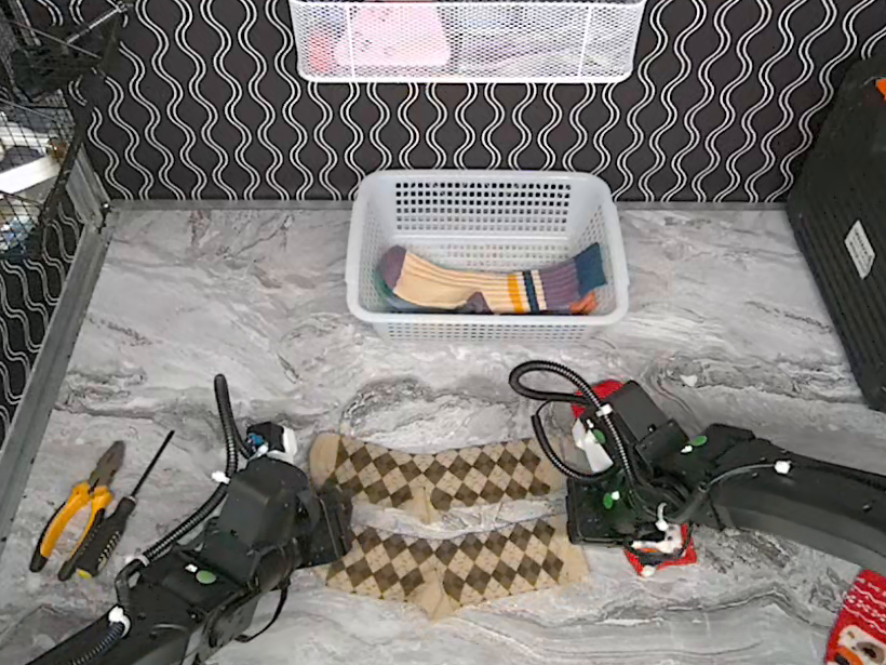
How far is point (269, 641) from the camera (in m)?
0.84
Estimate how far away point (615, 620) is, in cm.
85.4
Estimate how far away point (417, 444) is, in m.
0.98
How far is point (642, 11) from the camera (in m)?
0.89
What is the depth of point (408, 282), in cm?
109.6
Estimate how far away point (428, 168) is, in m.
1.22
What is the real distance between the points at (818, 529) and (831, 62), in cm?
74.7
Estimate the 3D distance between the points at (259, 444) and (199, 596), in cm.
17.6
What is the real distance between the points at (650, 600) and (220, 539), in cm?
46.9
